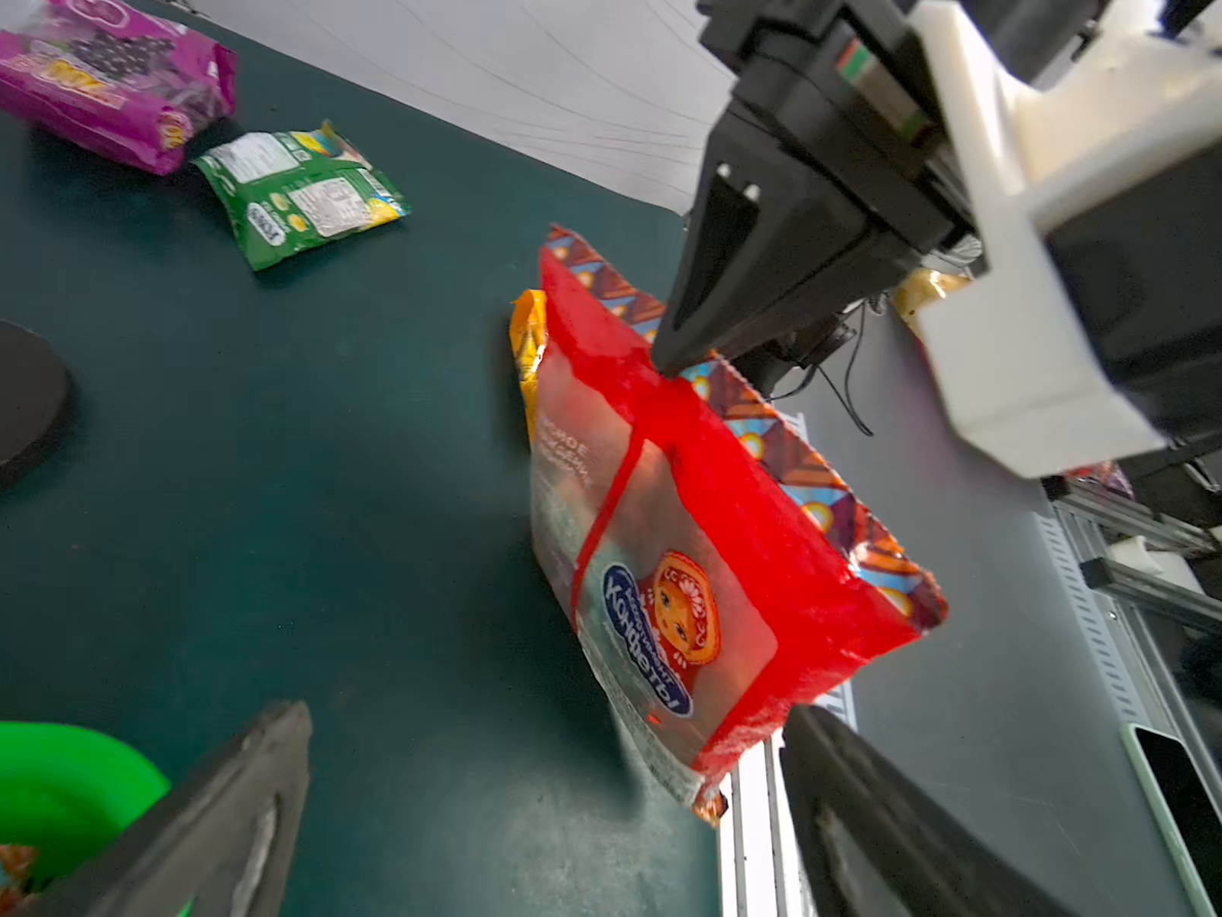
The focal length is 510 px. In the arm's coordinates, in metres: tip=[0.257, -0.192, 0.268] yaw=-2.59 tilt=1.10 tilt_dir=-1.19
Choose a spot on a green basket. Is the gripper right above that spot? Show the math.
Green basket: at (88, 794)
Spot straight below the gripper: (411, 794)
Offset right in the picture ≈ -0.125 m
Offset up in the picture ≈ -0.004 m
Picture right, in the arm's axes = (cos(yaw), sin(yaw)) = (cos(-2.59), sin(-2.59)) = (-0.852, -0.524)
Picture up, in the arm's axes = (-sin(yaw), cos(yaw)) = (0.524, -0.852)
Move = offset right * picture right + offset up * picture up = -0.125 * (-0.852, -0.524) + (-0.004) * (0.524, -0.852) = (0.104, 0.069) m
New position = tip + move = (0.257, -0.192) + (0.104, 0.069) = (0.361, -0.123) m
Distance to move = sqrt(0.104^2 + 0.069^2) = 0.125 m
Lined up (within 0.02 m)? 0.125 >= 0.02, so no
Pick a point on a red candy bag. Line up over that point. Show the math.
Red candy bag: at (735, 584)
Spot straight below the gripper: (411, 794)
Offset right in the picture ≈ 0.094 m
Offset up in the picture ≈ 0.057 m
Picture right, in the arm's axes = (cos(yaw), sin(yaw)) = (cos(-2.59), sin(-2.59)) = (-0.852, -0.524)
Picture up, in the arm's axes = (-sin(yaw), cos(yaw)) = (0.524, -0.852)
Move = offset right * picture right + offset up * picture up = 0.094 * (-0.852, -0.524) + 0.057 * (0.524, -0.852) = (-0.050, -0.098) m
New position = tip + move = (0.257, -0.192) + (-0.050, -0.098) = (0.207, -0.290) m
Distance to move = sqrt((-0.050)^2 + (-0.098)^2) = 0.110 m
Already lined up (within 0.02 m)? 0.110 >= 0.02, so no
